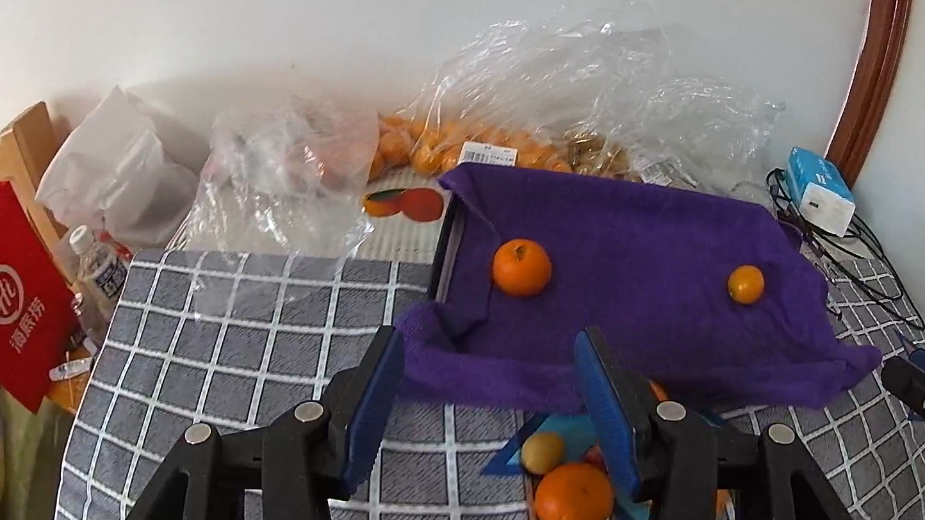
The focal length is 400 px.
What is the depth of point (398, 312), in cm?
26.1
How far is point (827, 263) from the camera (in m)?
0.34
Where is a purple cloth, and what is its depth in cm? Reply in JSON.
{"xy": [623, 264], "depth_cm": 31.8}
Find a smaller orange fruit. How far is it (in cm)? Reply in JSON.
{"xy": [745, 282], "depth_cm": 27.8}
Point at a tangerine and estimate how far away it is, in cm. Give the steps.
Location: (521, 267)
Opposite edges: (491, 268), (552, 268)
Apparent size = 552 − 491 = 61 px
Physical size ≈ 4.3 cm
Distance from the camera = focal length × physical size / apparent size = 400 × 4.3 / 61 = 28.2 cm
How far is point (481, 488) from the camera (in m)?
0.18
